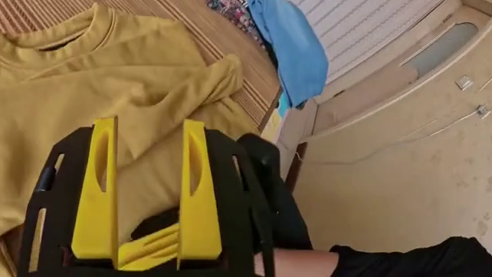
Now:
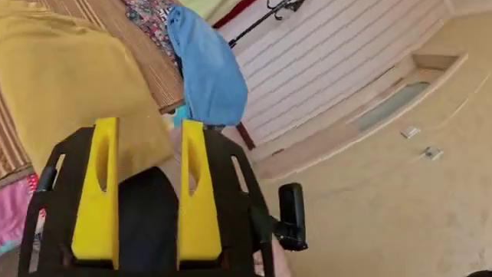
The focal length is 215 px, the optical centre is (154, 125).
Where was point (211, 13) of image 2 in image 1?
out of view
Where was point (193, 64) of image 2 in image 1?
[285, 49]
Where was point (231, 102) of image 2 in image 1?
[316, 77]
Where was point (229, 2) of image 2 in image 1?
out of view
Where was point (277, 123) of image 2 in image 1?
[337, 66]
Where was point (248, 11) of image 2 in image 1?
out of view
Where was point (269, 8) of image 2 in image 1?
out of view
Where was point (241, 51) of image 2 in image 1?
out of view
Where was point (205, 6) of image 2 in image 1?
out of view
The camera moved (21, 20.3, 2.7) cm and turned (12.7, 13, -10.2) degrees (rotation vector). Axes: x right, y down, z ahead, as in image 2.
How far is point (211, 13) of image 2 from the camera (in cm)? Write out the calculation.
In image 1: out of view, so can't triangulate
Depth by eye ≈ 233.8 cm
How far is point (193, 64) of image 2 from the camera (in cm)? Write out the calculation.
In image 1: (285, 49)
Lens distortion: too large to triangulate
Depth by eye ≈ 87.2 cm
